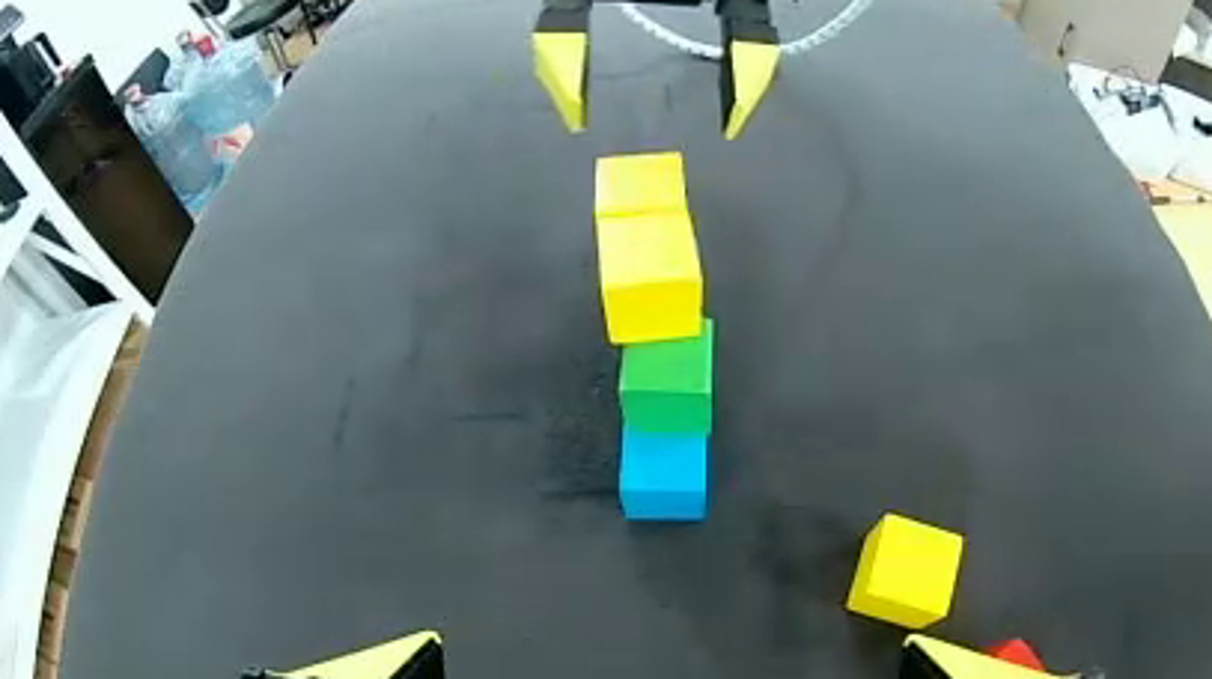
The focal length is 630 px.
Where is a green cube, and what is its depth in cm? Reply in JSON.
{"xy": [662, 373], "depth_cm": 20.3}
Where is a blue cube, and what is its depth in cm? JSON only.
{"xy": [662, 463], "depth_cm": 21.9}
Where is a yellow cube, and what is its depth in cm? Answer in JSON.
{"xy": [909, 564], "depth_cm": 20.0}
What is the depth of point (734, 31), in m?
0.22
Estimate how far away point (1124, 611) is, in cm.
21.1
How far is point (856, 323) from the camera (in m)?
0.28
